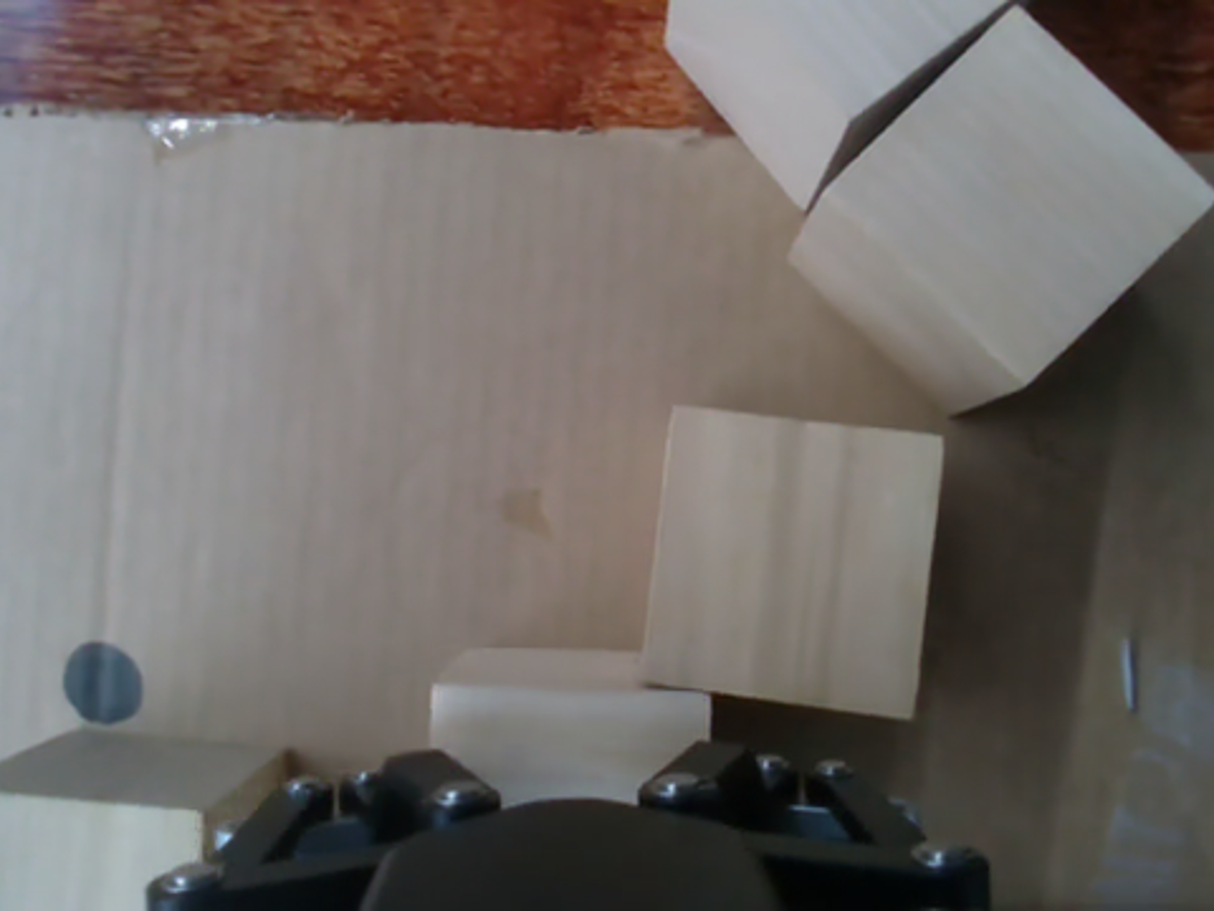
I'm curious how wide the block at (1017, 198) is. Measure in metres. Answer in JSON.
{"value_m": 0.076}
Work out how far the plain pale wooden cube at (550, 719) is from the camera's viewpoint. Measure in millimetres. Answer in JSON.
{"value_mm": 239}
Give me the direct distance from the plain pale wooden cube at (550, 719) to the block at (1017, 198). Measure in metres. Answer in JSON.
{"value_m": 0.150}
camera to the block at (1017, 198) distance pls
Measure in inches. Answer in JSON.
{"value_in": 9.7}
